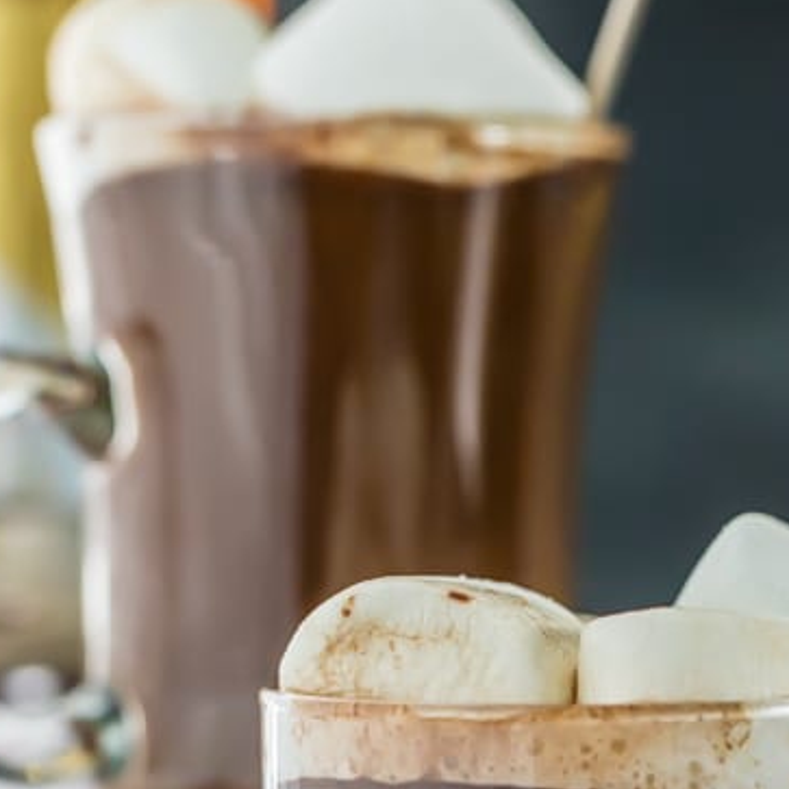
Relative to the camera, the mug rim at x=605, y=711 sits at a depth of 56.4 cm.
The straight-line distance between the glass mug at x=257, y=459 and the mug rim at x=605, y=711 is 13.4 cm.
